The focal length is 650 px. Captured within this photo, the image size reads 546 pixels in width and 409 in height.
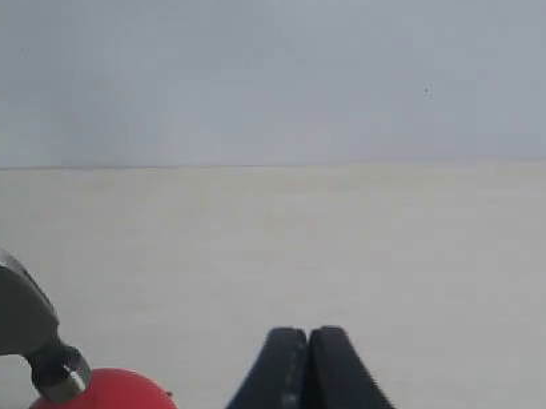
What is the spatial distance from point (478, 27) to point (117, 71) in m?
0.345

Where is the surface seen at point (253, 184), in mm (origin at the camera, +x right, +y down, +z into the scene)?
(-20, -21, 687)

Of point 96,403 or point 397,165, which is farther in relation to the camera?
point 397,165

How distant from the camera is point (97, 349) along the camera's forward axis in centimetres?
50.5

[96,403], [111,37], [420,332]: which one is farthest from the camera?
[111,37]

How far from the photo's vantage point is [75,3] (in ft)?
1.985

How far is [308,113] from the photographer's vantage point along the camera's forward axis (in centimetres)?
66.1

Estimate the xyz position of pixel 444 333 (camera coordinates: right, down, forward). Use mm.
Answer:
(130, 98, 494)

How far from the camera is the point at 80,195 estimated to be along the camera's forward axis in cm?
68.9

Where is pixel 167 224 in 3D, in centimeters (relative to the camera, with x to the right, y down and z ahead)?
(-10.1, 1.9, 63.6)

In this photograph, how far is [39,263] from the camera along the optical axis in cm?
59.8

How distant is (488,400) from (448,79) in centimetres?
31.7

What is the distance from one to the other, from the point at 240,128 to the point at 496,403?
36.6 centimetres

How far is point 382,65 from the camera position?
2.051 feet

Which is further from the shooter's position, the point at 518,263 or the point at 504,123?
the point at 504,123

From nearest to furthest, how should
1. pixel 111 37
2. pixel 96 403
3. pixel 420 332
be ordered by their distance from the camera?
1. pixel 96 403
2. pixel 420 332
3. pixel 111 37

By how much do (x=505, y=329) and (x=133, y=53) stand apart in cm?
41.4

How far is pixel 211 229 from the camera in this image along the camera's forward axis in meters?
0.625

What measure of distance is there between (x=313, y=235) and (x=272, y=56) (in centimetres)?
17.5

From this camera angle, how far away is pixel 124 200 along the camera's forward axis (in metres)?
0.675

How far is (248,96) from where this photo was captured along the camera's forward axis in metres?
0.653

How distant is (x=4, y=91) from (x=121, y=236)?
19.2cm

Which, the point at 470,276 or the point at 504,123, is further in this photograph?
the point at 504,123
